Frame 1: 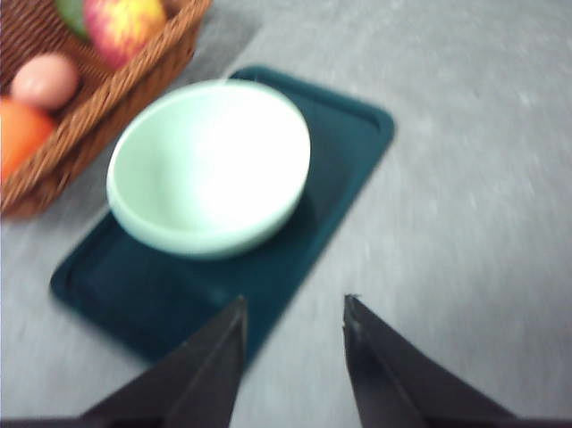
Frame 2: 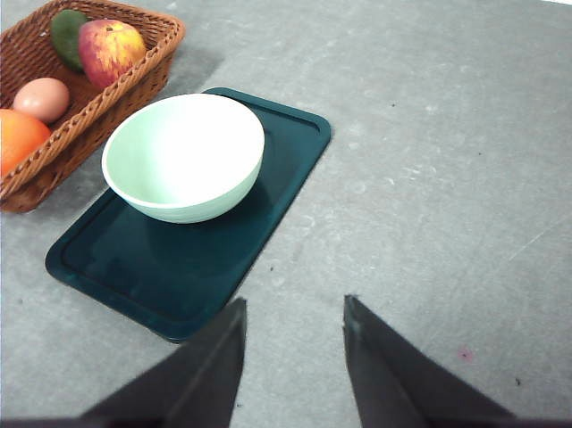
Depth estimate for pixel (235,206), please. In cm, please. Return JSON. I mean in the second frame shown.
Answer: {"answer_cm": 37.5}
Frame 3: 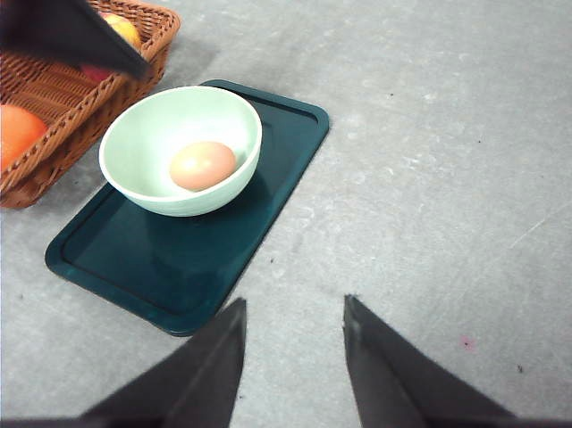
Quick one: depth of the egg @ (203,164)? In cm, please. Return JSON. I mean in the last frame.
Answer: {"answer_cm": 34.9}
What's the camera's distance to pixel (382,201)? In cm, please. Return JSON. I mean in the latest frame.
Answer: {"answer_cm": 36.8}
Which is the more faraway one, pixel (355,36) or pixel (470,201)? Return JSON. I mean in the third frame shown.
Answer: {"answer": "pixel (355,36)"}
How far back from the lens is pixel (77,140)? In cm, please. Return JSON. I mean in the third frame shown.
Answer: {"answer_cm": 39.6}
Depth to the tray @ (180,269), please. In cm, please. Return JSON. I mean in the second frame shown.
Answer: {"answer_cm": 33.9}
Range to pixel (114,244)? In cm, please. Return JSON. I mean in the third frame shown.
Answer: {"answer_cm": 35.2}
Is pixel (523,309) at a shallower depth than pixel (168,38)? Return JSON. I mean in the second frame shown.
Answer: {"answer": true}
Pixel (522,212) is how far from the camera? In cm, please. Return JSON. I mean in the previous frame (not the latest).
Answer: {"answer_cm": 36.3}
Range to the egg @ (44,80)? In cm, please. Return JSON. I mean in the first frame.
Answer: {"answer_cm": 34.5}
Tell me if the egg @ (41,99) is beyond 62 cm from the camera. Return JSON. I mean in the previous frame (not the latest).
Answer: {"answer": false}
